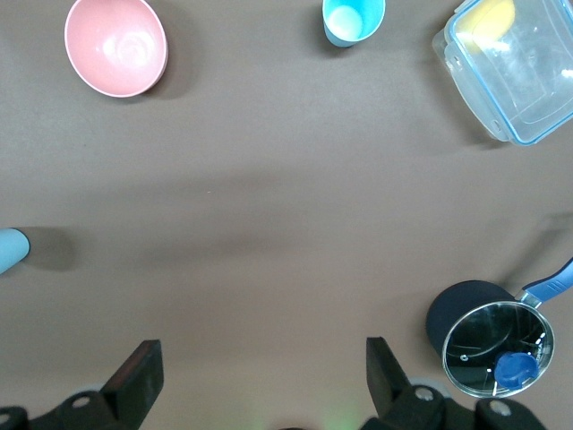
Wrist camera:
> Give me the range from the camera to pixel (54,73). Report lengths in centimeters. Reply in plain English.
That's 51.5 cm.
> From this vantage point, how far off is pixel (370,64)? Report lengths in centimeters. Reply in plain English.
Looks like 50.6 cm.
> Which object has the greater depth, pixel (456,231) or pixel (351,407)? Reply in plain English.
Pixel (351,407) is farther.
